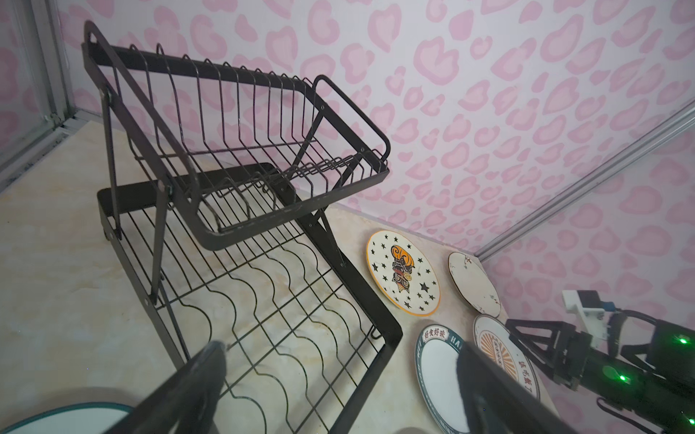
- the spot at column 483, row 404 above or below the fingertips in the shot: below
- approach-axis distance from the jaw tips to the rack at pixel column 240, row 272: 25 cm
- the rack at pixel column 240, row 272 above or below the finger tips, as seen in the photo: above
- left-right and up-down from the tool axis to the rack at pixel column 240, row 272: left: 15 cm and down: 16 cm
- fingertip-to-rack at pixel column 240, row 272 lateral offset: left: 15 cm
